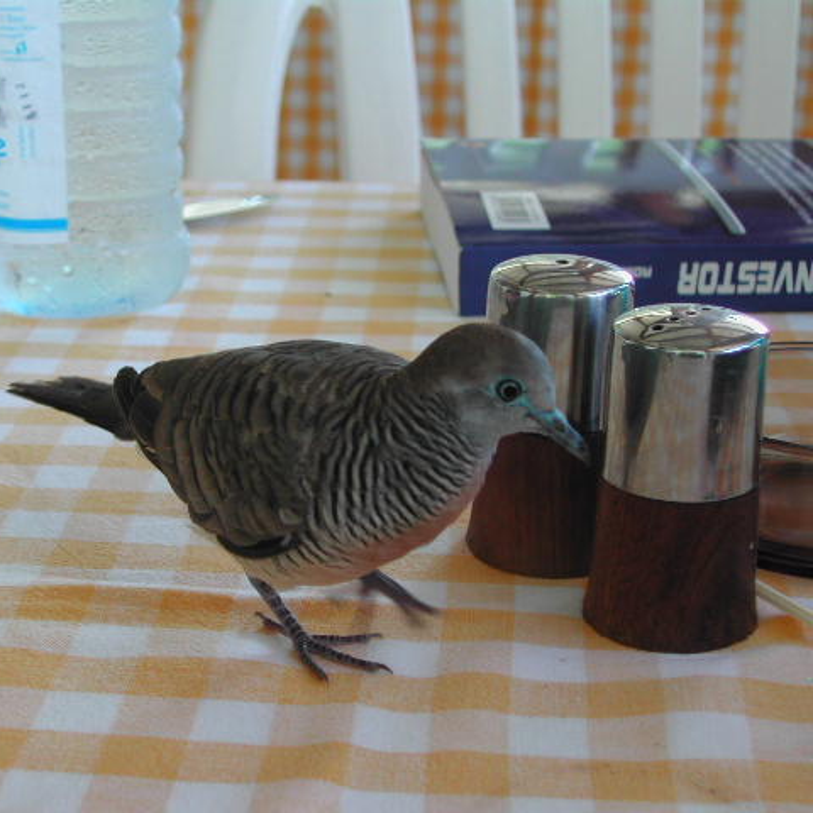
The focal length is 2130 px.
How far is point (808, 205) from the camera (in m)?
0.841
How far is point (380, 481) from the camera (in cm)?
57.3
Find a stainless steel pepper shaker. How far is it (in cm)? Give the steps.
Pixel: (681, 480)
Endpoints: (668, 649), (695, 307)
Apparent size = √((695 - 668)² + (649 - 307)²) = 343 px
Physical size ≈ 9.3 cm
Distance from the camera = focal length × physical size / apparent size = 2130 × 9.3 / 343 = 57.8 cm
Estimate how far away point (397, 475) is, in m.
0.572
